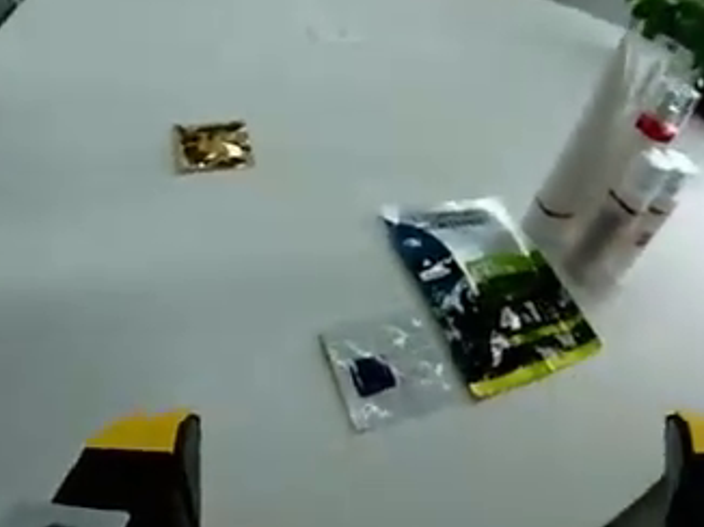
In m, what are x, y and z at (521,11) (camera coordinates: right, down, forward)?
(0.403, -0.619, 0.946)

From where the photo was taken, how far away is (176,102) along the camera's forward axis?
385 millimetres

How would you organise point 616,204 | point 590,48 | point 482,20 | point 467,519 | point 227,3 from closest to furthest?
point 467,519
point 616,204
point 227,3
point 482,20
point 590,48

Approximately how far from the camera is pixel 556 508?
21.1 cm

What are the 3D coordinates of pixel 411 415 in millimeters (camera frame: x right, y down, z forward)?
(30, 84, 241)

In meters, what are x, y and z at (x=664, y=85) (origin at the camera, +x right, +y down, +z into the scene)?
(0.232, -0.132, 0.266)

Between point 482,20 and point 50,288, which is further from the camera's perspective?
point 482,20

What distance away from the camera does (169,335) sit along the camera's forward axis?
243mm

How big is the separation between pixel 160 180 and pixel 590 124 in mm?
316

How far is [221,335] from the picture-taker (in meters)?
0.251

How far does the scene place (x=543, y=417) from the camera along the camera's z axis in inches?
9.88

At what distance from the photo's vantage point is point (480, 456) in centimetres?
22.9

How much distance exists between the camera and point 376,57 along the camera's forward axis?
539 mm

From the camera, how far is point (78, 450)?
0.186 meters

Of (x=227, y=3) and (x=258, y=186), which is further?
(x=227, y=3)

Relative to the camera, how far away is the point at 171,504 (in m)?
0.073

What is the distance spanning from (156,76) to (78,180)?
0.166m

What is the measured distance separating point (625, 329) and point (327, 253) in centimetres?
23.7

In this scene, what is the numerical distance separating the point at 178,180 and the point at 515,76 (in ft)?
1.697

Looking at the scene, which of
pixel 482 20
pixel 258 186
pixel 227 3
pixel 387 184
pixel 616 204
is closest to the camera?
pixel 616 204

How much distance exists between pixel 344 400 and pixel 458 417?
0.065m

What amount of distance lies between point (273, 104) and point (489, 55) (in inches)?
16.29

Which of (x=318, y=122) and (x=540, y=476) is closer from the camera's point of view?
(x=540, y=476)
